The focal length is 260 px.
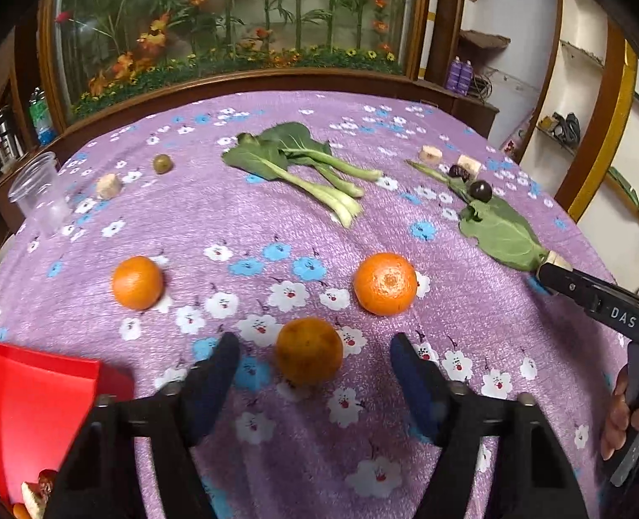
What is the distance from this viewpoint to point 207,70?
820mm

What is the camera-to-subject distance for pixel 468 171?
0.271m

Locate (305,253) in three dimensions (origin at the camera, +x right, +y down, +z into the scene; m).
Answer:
(-0.010, -0.004, 0.177)

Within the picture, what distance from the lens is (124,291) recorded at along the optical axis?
0.120 m

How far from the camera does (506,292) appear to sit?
0.541ft

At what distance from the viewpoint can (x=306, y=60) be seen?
3.013ft

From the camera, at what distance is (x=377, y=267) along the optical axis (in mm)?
136

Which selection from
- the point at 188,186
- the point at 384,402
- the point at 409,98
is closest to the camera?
the point at 384,402

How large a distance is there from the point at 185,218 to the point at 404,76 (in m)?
1.377

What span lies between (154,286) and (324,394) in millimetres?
117

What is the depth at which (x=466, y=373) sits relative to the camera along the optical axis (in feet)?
0.410

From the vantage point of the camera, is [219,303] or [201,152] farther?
[201,152]

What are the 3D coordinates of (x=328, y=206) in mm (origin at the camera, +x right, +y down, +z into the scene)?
(8, -44, 212)

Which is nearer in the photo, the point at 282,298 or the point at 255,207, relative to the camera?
the point at 282,298

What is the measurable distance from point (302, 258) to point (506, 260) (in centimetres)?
17.9

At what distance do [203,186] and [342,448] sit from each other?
242mm

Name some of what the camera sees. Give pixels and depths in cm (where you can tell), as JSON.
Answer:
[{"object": "purple cloth", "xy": [274, 220], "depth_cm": 19.7}, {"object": "dull orange", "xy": [308, 350], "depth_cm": 10.8}, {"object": "red tray", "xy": [31, 396]}]

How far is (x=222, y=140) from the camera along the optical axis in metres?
0.305
